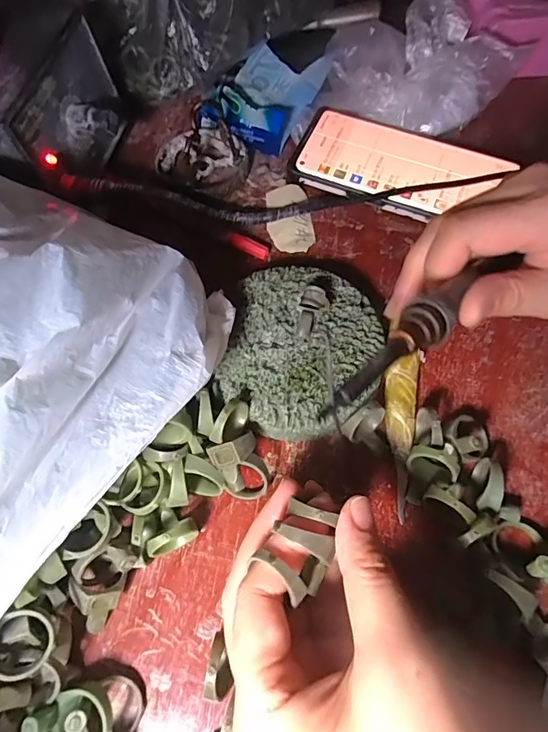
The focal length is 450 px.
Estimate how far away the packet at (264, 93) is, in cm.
34.9
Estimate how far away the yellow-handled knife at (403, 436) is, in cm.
24.7
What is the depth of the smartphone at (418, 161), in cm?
32.8
